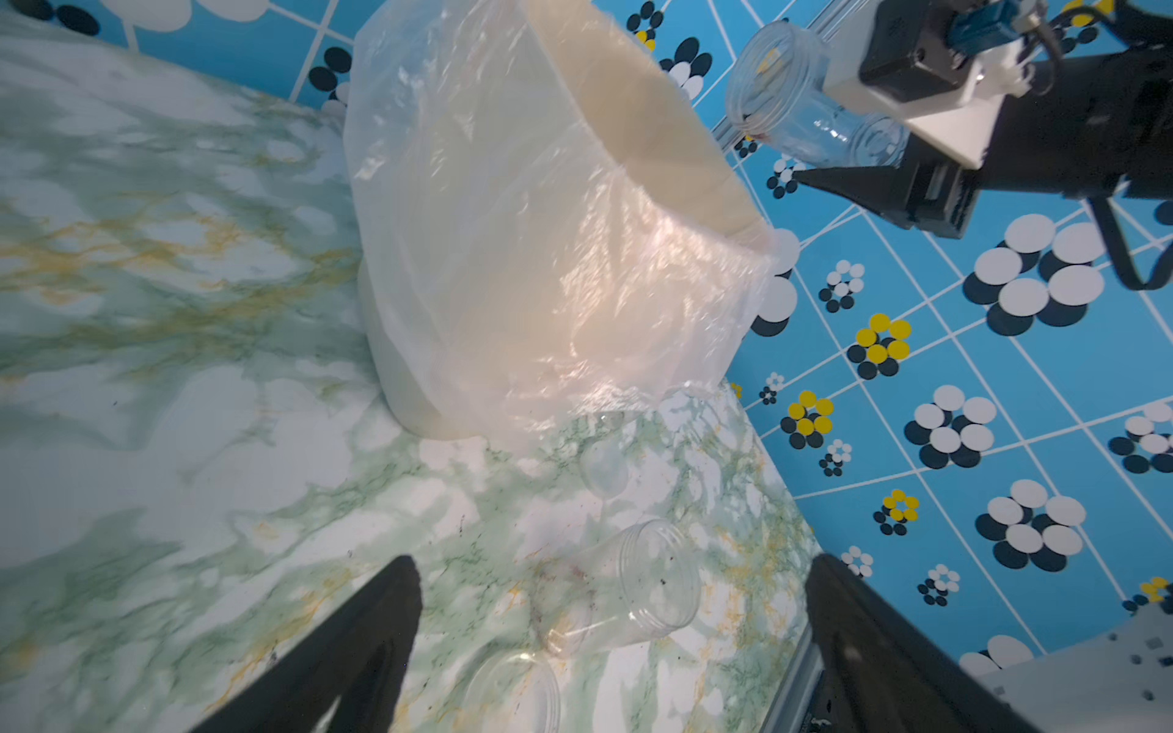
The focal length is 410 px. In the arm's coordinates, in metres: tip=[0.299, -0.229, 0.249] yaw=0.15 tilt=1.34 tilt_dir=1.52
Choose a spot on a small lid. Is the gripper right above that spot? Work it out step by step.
Small lid: at (511, 698)
Going straight down, the gripper lands at: (321, 702)
Error right in the picture ≈ 0.116 m
Error up in the picture ≈ 0.011 m
Picture right, in the arm's axes = (cos(yaw), sin(yaw)) = (cos(0.15), sin(0.15)) = (0.989, 0.149)
Picture up, in the arm's axes = (-sin(yaw), cos(yaw)) = (-0.149, 0.989)
Move = error right * picture right + error up * picture up = 0.116 * (0.989, 0.149) + 0.011 * (-0.149, 0.989) = (0.113, 0.028) m
Target = tip + move = (0.299, -0.229) + (0.113, 0.028) = (0.412, -0.201) m
Distance to move = sqrt(0.113^2 + 0.028^2) = 0.116 m
Lined up (within 0.02 m)? 0.116 >= 0.02, so no
